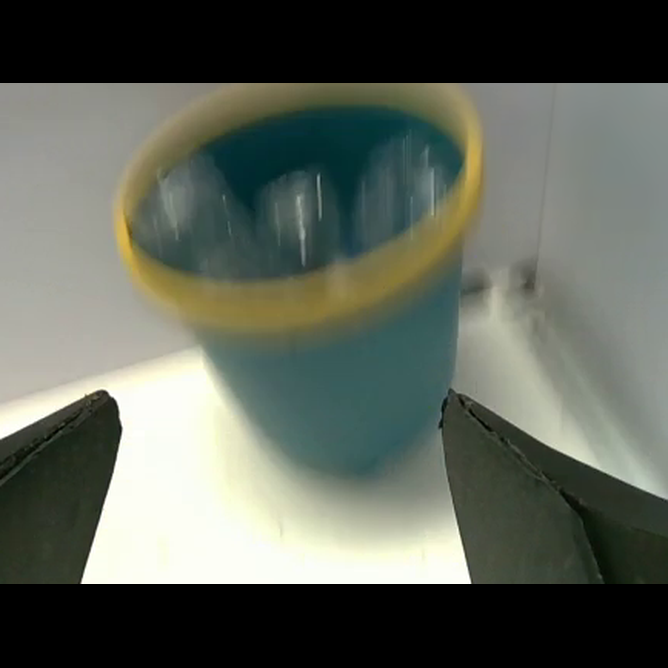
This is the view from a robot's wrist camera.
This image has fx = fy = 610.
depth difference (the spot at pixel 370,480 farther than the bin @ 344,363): 14.9 cm
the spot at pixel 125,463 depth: 59.0 cm
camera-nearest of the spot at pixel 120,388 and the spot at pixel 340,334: the spot at pixel 340,334
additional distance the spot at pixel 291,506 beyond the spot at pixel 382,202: 7.3 cm
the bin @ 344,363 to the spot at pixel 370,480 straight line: 18.7 cm
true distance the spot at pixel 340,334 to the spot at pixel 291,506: 23.7 cm
